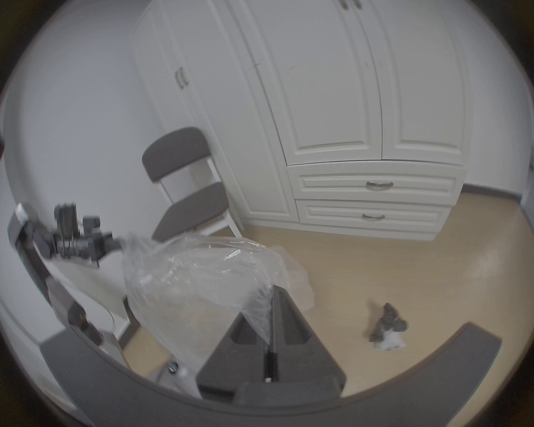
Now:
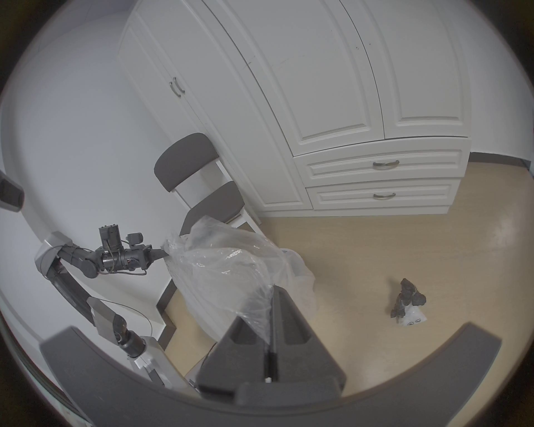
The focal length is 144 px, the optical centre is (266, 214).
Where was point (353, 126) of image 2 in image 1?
[352, 143]
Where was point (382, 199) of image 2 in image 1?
[371, 220]
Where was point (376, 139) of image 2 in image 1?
[373, 159]
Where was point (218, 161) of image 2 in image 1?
[209, 159]
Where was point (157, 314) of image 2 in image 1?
[123, 309]
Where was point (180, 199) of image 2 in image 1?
[163, 192]
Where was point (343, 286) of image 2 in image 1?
[323, 305]
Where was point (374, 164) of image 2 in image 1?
[367, 184]
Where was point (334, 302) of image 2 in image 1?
[311, 321]
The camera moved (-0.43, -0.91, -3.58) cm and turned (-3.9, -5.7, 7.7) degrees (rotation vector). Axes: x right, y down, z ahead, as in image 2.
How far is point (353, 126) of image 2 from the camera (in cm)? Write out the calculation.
Match in image 1: (352, 143)
Lens distortion: too large to triangulate
Depth ≈ 43.9 cm
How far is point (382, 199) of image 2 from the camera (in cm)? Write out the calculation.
Match in image 1: (371, 220)
Lens distortion: too large to triangulate
Depth ≈ 60.0 cm
